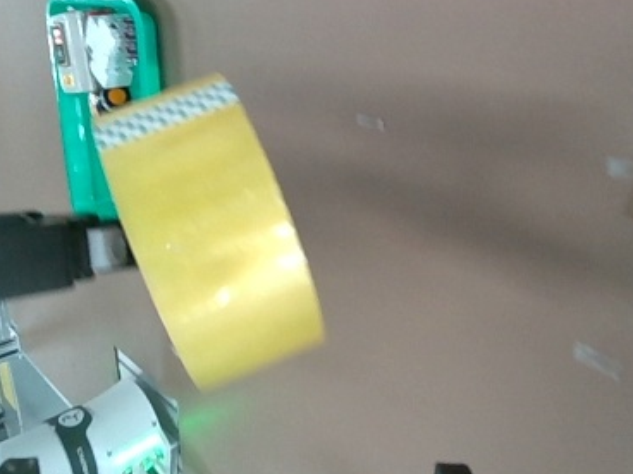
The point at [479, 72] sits 45cm from the camera.
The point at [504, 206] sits 47cm from the camera.
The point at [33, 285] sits 26cm from the camera.
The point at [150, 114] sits 21cm from the camera.
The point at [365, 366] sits 62cm from the camera.
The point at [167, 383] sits 97cm from the camera.
